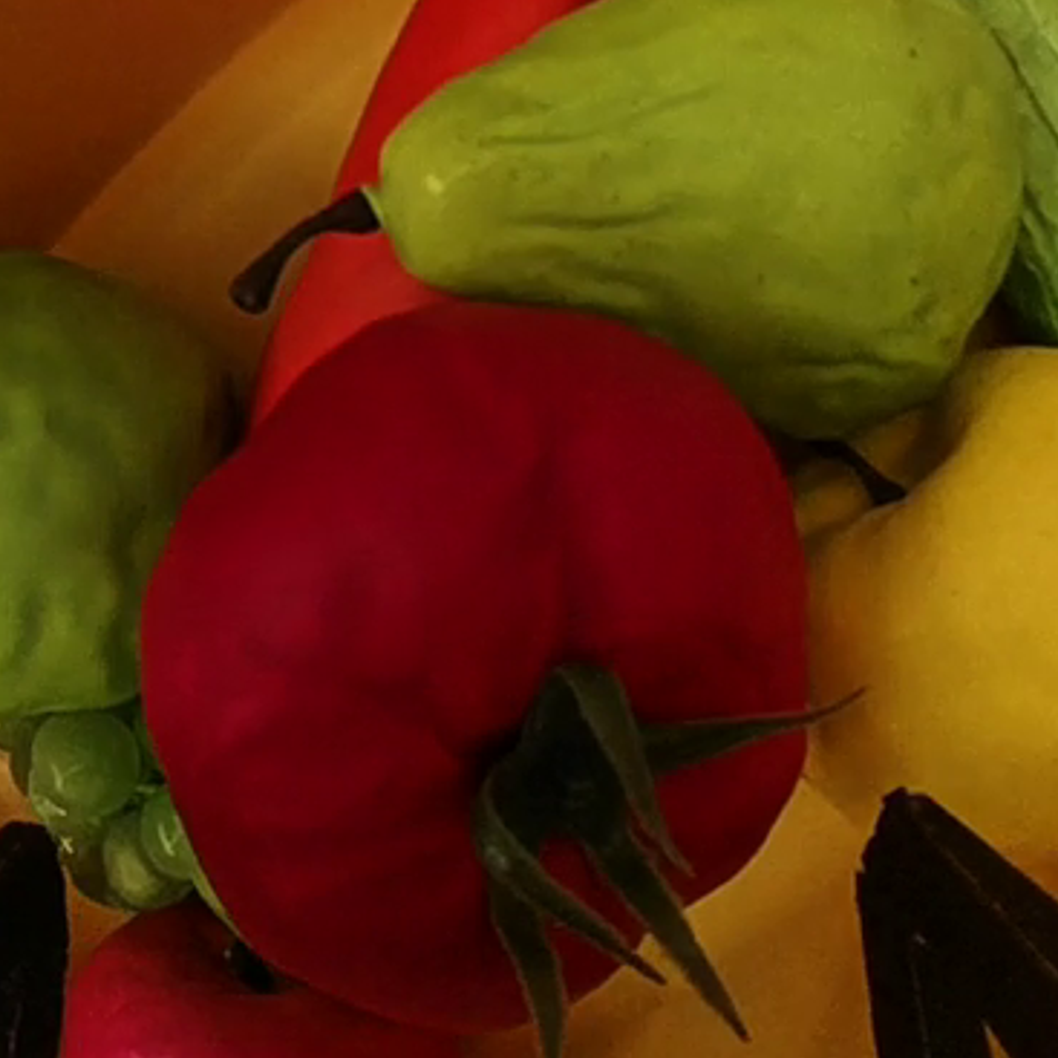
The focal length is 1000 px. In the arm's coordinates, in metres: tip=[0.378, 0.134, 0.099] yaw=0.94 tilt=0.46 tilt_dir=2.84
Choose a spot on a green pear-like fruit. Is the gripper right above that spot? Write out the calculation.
Green pear-like fruit: pixel (4, 425)
Spot straight below the gripper: (456, 884)
Error right in the picture ≈ -0.064 m
Error up in the picture ≈ 0.046 m
Picture right, in the arm's axes = (cos(yaw), sin(yaw)) = (cos(0.94), sin(0.94)) = (0.590, 0.808)
Picture up, in the arm's axes = (-sin(yaw), cos(yaw)) = (-0.808, 0.590)
Move = error right * picture right + error up * picture up = -0.064 * (0.590, 0.808) + 0.046 * (-0.808, 0.590) = (-0.075, -0.025) m
Goal = tip + move = (0.378, 0.134) + (-0.075, -0.025) = (0.303, 0.109) m
Distance to move = sqrt((-0.075)^2 + (-0.025)^2) = 0.079 m
Lined up (within 0.02 m)? 0.079 >= 0.02, so no
